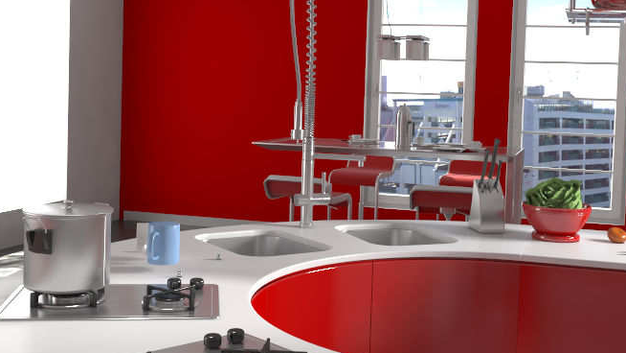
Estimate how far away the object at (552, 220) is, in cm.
287.1
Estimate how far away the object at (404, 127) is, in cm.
566.5
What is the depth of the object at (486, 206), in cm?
299.9
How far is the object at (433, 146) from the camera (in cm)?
560.4
